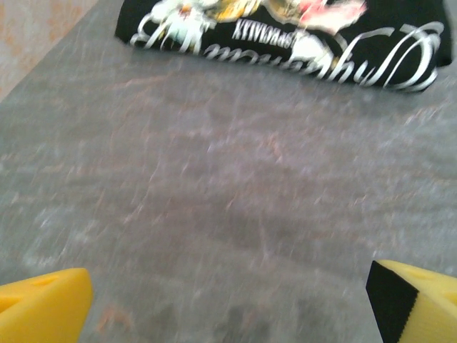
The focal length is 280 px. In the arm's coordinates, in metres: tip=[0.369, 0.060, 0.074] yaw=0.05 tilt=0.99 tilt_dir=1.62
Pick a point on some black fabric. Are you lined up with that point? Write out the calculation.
Black fabric: at (389, 44)
Where the gripper would land, going straight down: (230, 299)
Error right in the picture ≈ 0.112 m
Error up in the picture ≈ 0.154 m
Picture right, in the arm's axes = (cos(yaw), sin(yaw)) = (cos(0.05), sin(0.05)) = (0.999, 0.050)
Picture up, in the arm's axes = (-sin(yaw), cos(yaw)) = (-0.050, 0.999)
Move = error right · picture right + error up · picture up = 0.112 · (0.999, 0.050) + 0.154 · (-0.050, 0.999) = (0.104, 0.159) m
Goal = tip + move = (0.369, 0.060) + (0.104, 0.159) = (0.473, 0.219) m
Length of the move = √(0.104² + 0.159²) = 0.190 m
Lined up (within 0.02 m)? 0.190 ≥ 0.02, so no
